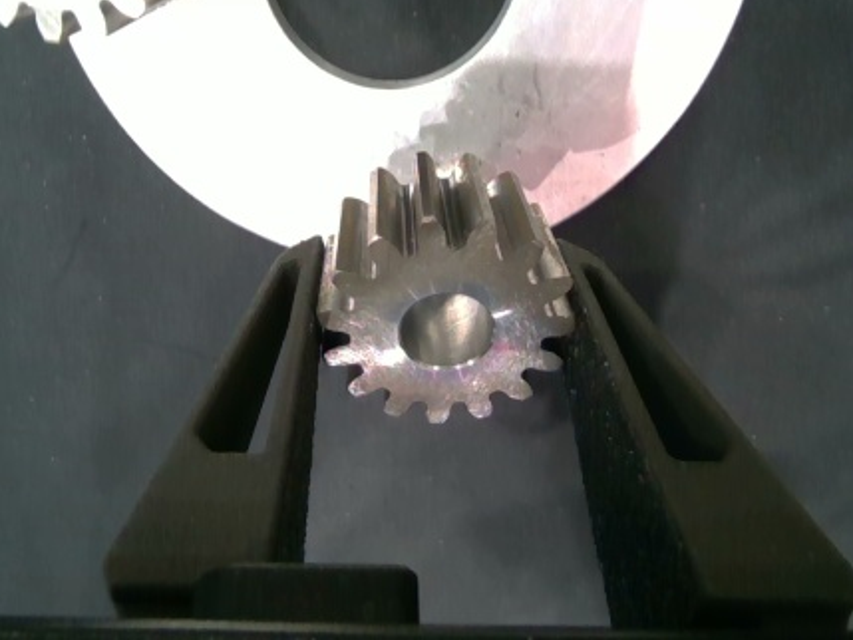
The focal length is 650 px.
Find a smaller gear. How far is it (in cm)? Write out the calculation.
Location: (440, 313)
Endpoints: (437, 422), (459, 161)
Apparent size = sqrt((459 - 437)^2 + (422 - 161)^2) = 262 px
Actual size ≈ 4.8 cm
Distance = focal length * actual size / apparent size = 650 * 4.8 / 262 = 11.9 cm
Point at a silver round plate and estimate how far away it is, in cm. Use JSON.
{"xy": [601, 114], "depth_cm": 14.0}
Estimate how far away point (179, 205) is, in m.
0.162
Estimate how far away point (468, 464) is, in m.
0.208
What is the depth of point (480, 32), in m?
0.136
